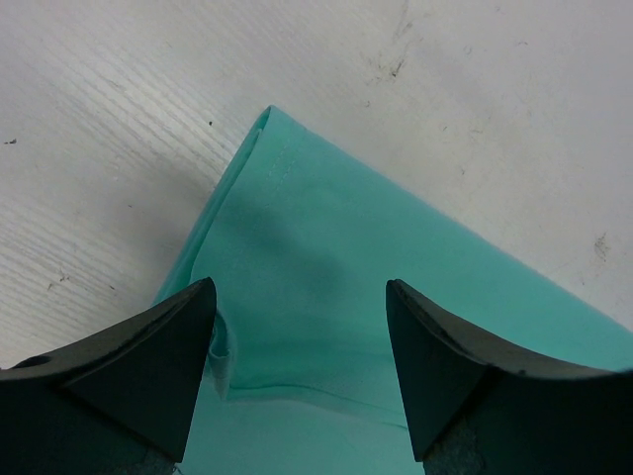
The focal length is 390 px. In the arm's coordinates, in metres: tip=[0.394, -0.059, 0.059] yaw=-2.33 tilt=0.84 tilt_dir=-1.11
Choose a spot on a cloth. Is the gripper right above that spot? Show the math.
Cloth: pixel (302, 235)
Spot straight below the gripper: (275, 269)
Error right in the image ≈ 0.013 m
Error up in the image ≈ 0.015 m
Image right, in the arm's axes = (cos(yaw), sin(yaw)) = (cos(-2.33), sin(-2.33)) = (-0.688, -0.725)
Image up, in the arm's axes = (-sin(yaw), cos(yaw)) = (0.725, -0.688)
Move = error right * image right + error up * image up = 0.013 * (-0.688, -0.725) + 0.015 * (0.725, -0.688) = (0.002, -0.020) m
Target = tip + move = (0.394, -0.059) + (0.002, -0.020) = (0.396, -0.079) m
Distance to move = sqrt(0.002^2 + (-0.020)^2) = 0.02010 m
Lined up (within 0.02 m)? 0.02010 >= 0.02, so no
